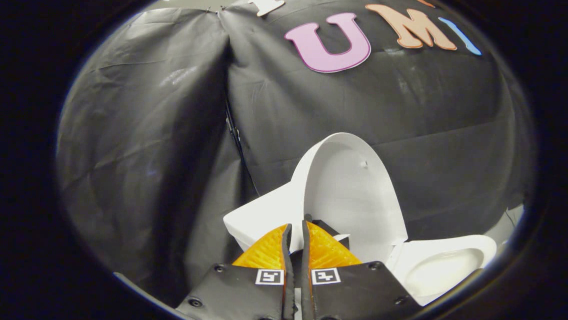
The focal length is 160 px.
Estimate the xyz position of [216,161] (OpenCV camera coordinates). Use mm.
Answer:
(-236, 6, 542)

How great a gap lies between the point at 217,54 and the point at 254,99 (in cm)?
30.3

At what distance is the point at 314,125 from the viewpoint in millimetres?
542

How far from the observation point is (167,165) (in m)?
0.381

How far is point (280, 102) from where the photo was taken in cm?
56.3

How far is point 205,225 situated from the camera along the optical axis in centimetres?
42.9

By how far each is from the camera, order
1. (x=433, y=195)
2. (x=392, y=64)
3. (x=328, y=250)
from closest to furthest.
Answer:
(x=328, y=250), (x=392, y=64), (x=433, y=195)

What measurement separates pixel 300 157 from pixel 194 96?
45.2 cm

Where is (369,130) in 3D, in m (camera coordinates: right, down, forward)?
(0.274, -0.109, 0.471)

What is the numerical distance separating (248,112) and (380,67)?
52.3 cm

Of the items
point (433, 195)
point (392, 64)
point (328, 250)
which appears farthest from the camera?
point (433, 195)

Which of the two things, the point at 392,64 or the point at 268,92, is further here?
the point at 268,92

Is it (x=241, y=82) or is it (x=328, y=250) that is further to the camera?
(x=241, y=82)

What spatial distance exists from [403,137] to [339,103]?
0.249m

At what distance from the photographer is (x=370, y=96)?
0.435m

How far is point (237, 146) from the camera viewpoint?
638mm

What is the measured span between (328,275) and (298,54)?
2.181 feet

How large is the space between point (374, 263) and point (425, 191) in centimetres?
60.3

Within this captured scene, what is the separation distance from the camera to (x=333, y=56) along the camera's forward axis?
0.433 m

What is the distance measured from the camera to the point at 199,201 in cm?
45.1

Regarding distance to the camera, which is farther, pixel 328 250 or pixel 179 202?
pixel 179 202

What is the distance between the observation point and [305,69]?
492 mm

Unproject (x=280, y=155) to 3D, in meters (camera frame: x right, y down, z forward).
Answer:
(-0.012, -0.017, 0.618)
